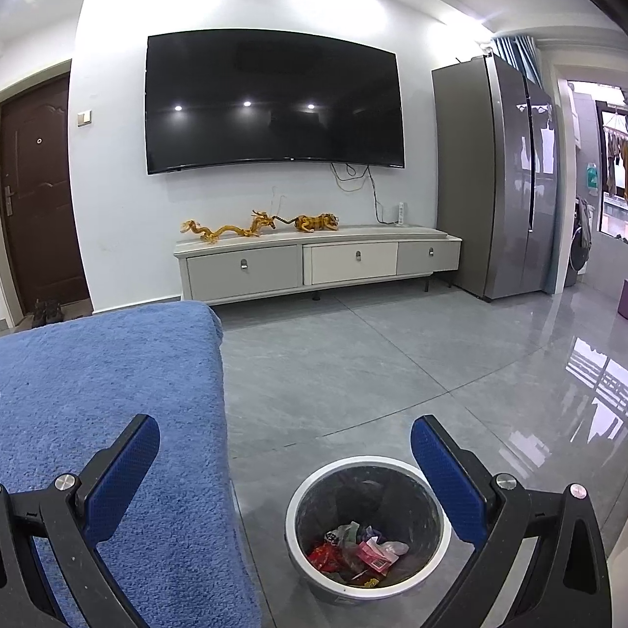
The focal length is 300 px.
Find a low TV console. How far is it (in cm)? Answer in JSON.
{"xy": [231, 270], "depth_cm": 144.7}
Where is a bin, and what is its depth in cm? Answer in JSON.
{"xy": [387, 493], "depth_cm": 46.2}
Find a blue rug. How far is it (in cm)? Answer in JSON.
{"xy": [73, 383], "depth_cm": 33.5}
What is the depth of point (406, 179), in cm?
180.2
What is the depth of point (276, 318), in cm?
157.5
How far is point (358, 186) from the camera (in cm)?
173.6
